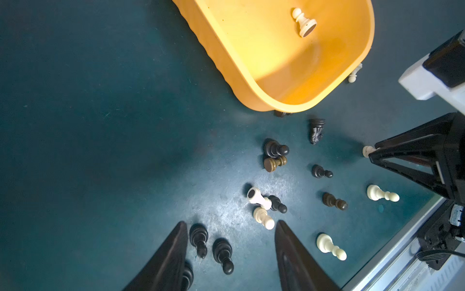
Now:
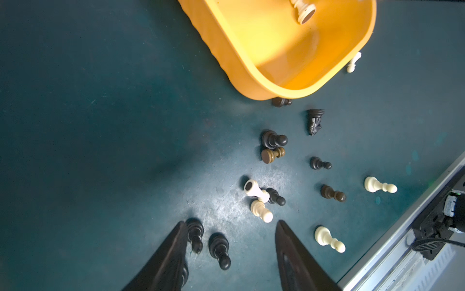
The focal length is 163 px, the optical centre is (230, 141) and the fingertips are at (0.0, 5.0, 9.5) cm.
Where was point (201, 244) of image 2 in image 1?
[206, 249]
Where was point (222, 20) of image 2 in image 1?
[224, 38]
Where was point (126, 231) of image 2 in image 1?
[135, 235]
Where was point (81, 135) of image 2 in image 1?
[96, 145]
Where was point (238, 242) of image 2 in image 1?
[241, 248]
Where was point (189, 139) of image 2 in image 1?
[195, 148]
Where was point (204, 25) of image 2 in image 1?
[209, 42]
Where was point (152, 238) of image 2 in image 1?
[159, 242]
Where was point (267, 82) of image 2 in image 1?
[266, 97]
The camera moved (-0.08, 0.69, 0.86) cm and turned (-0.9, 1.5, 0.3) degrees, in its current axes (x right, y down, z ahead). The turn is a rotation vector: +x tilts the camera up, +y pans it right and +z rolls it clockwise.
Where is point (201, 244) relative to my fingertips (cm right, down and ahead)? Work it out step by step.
Same point in image 1: (206, 249)
Lens distortion: small
Corrected for the turn = (206, 249) rotated by (0.9, -1.5, -0.3) degrees = (202, 246)
Shift in y = 246 - 244 = 2 px, too small to triangulate
Depth ≈ 13.9 cm
Right of the camera ≈ -2.5 cm
Down from the camera ≈ 8.2 cm
Offset = (right, down, depth) - fingertips = (-2.5, 8.2, 13.9) - (0.0, 5.0, 9.5) = (-2.5, 3.2, 4.4) cm
Between the fingers? no
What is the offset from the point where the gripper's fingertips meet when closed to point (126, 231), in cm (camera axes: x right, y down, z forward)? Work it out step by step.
Same point in image 1: (135, 235)
Lens distortion: small
Corrected for the turn = (135, 235) rotated by (0.9, -1.5, -0.3) degrees = (131, 234)
Shift in x = 131 - 126 = 5 px, too small to triangulate
Depth ≈ 14.8 cm
Right of the camera ≈ -9.4 cm
Down from the camera ≈ 7.7 cm
Offset = (right, down, depth) - fingertips = (-9.4, 7.7, 14.8) - (0.0, 5.0, 9.5) = (-9.4, 2.7, 5.3) cm
Between the fingers? no
